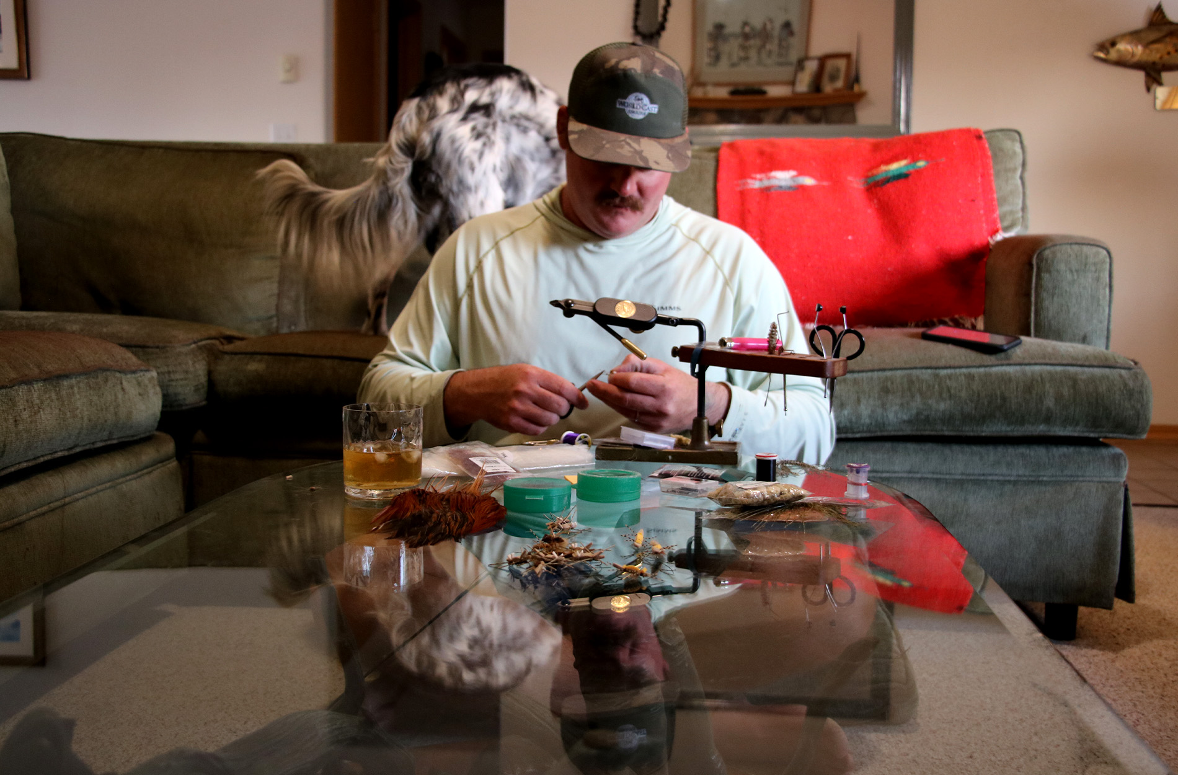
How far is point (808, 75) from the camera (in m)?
3.322
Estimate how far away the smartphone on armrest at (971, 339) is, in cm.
161.7
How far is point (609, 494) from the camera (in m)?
0.852
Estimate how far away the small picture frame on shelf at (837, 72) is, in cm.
331.2
